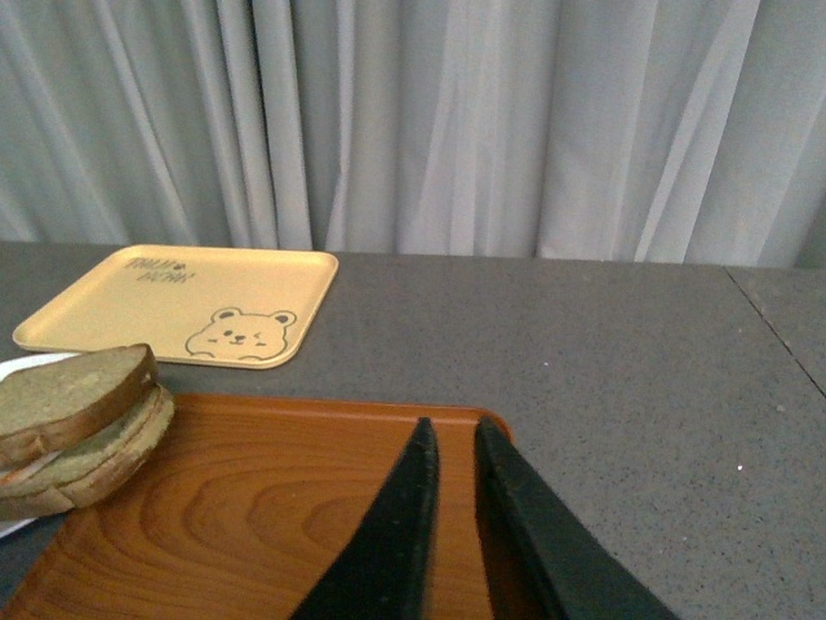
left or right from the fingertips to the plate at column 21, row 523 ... left
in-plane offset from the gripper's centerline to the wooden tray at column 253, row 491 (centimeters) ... 12.5 left; 22.7 down
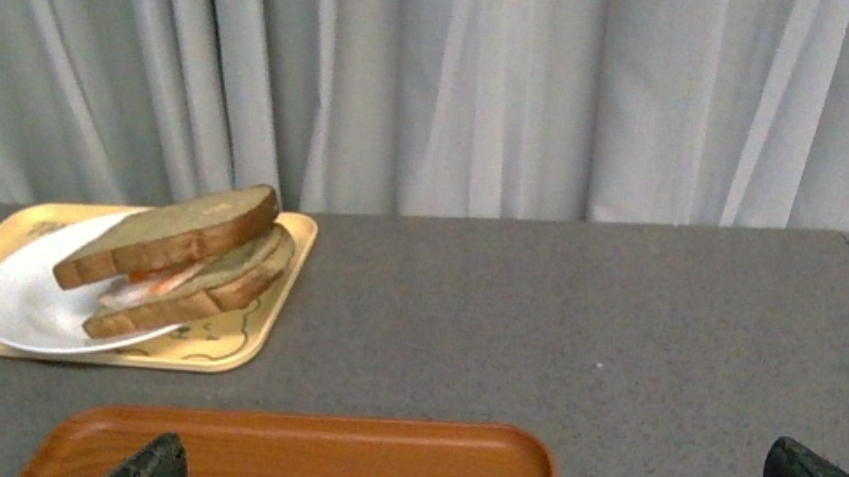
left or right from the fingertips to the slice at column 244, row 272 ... left
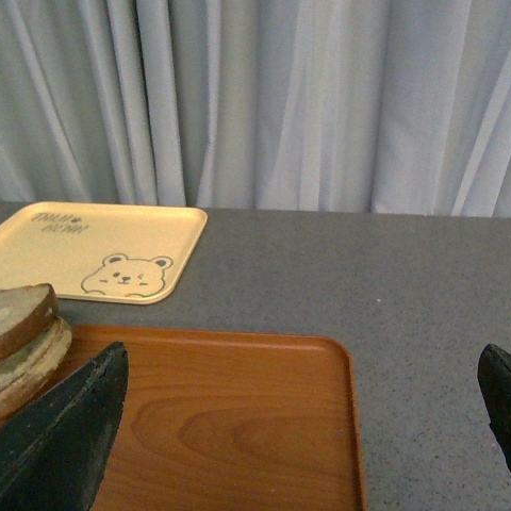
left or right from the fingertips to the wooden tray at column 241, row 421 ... left
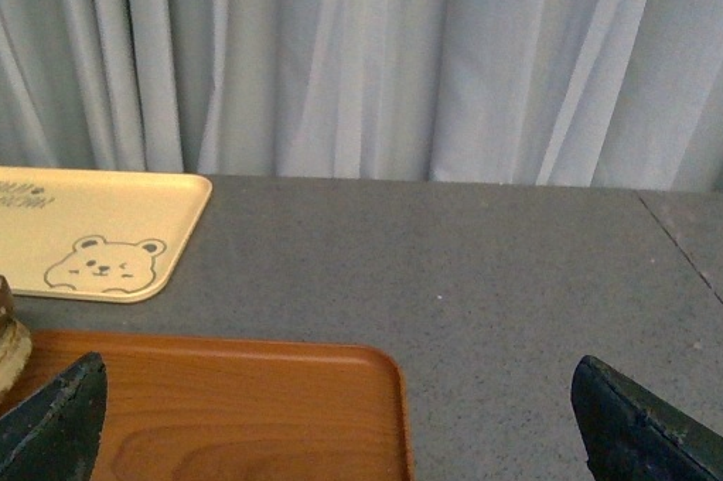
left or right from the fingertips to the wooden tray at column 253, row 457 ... left
